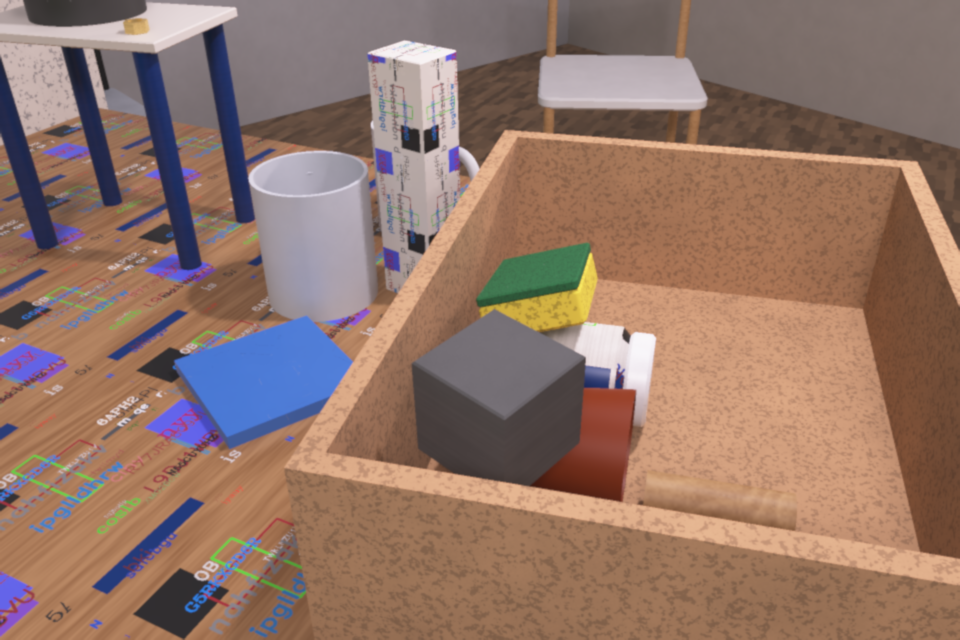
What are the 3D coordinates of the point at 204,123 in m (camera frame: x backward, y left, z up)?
(-3.305, 1.068, 0.762)

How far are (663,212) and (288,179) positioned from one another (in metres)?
0.296

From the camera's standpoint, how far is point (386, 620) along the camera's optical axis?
0.379 meters

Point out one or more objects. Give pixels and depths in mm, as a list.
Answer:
- mug (315, 234): 619 mm
- nut (136, 26): 638 mm

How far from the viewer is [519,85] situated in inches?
150.38

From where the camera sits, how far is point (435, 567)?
1.153 ft

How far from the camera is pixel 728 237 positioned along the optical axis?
65.7 centimetres

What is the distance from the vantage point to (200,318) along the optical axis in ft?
2.181

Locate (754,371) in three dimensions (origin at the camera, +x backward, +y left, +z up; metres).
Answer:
(-0.592, -0.191, -0.036)

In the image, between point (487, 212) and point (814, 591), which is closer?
point (814, 591)

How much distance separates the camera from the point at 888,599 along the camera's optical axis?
300 mm

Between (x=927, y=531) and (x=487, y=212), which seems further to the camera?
(x=487, y=212)

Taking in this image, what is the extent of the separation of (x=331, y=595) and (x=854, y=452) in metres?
0.330

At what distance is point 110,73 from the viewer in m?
3.004

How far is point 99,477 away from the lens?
51.4 centimetres

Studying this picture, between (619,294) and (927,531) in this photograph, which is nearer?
(927,531)

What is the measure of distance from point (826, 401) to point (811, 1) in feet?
10.678

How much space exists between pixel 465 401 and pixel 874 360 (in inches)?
14.08
